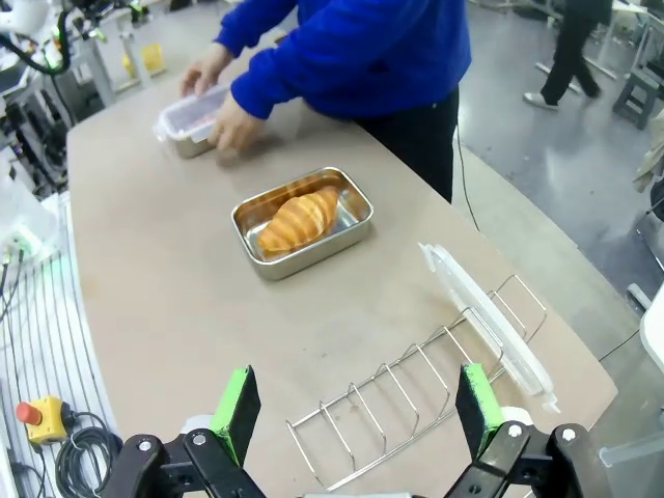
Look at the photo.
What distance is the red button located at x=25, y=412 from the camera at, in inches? 17.4 inches.
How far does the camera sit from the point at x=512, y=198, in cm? 175.9 centimetres.
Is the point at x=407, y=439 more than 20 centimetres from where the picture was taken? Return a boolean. True
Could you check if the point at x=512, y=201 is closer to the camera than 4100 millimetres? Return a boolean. True
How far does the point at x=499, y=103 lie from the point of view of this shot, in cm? 227.3 centimetres.
